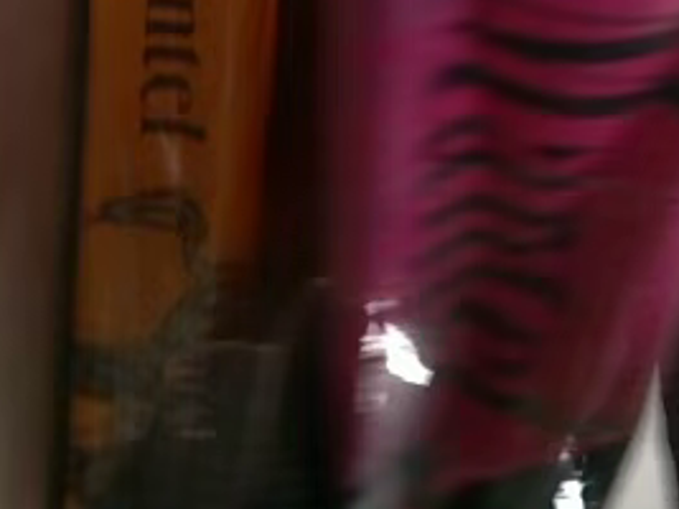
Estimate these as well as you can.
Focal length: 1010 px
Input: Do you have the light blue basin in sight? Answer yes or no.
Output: no
